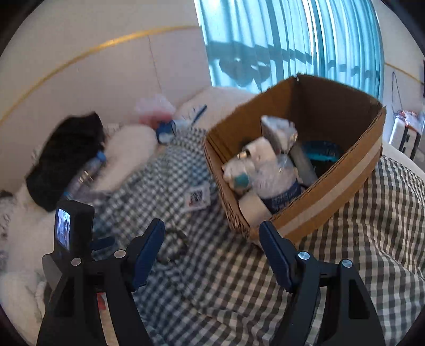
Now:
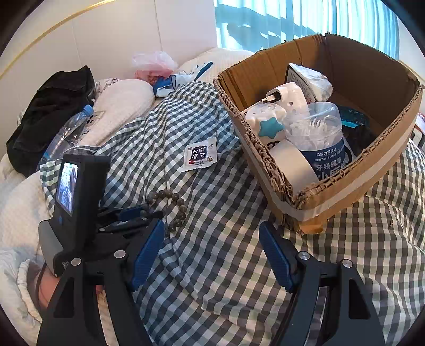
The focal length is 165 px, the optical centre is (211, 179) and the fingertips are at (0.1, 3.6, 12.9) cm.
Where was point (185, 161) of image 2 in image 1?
[186, 204]
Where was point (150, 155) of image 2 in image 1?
[157, 198]
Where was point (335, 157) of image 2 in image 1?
[287, 199]
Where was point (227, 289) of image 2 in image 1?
[217, 298]
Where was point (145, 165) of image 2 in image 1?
[153, 207]
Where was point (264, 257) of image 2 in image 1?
[245, 274]
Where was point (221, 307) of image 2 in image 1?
[212, 310]
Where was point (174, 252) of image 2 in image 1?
[179, 273]
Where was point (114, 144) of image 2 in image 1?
[126, 188]
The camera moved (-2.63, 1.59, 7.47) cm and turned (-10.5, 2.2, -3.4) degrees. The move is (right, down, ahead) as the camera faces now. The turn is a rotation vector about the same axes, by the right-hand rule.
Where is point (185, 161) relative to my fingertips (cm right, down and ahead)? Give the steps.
Same point in image 1: (186, 204)
Lens distortion: too large to triangulate
Depth ≈ 29.1 cm
Right of the camera = (x − centre x) × depth ÷ focal length = (185 − 211) × 29.1 ÷ 165 = -4.6 cm
Down from the camera = (y − centre y) × depth ÷ focal length = (161 − 179) × 29.1 ÷ 165 = -3.2 cm
Offset = (right, down, depth) − fingertips = (-4.6, -3.2, 29.1) − (0.1, 3.6, 12.9) = (-4.7, -6.8, 16.2) cm
Between the fingers? no
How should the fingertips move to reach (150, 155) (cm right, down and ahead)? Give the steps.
Same point in image 1: (157, 198)
Lens distortion: small
Corrected for the turn = (157, 198) rotated by (10.5, -2.2, 3.4) degrees = (150, 164)
Shift in y = 164 − 155 = 9 px, too small to triangulate
Depth ≈ 29.9 cm
Right of the camera ≈ -11.8 cm
Down from the camera ≈ -4.6 cm
Offset = (right, down, depth) − fingertips = (-11.8, -4.6, 29.9) − (0.1, 3.6, 12.9) = (-11.9, -8.2, 17.0) cm
Between the fingers? no
